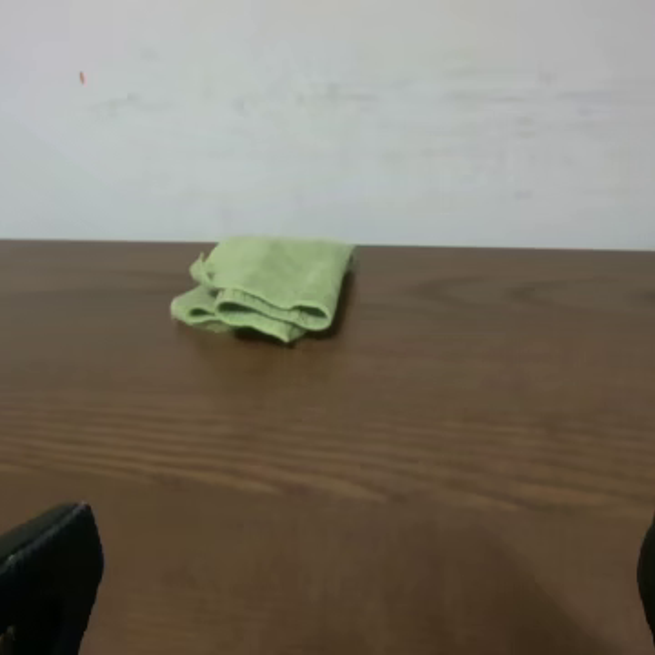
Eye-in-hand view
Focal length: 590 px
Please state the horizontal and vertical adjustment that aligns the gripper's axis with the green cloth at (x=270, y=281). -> Left: 7.7 centimeters; down: 10.4 centimeters.
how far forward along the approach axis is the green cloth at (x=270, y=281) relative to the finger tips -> 37.6 centimeters.
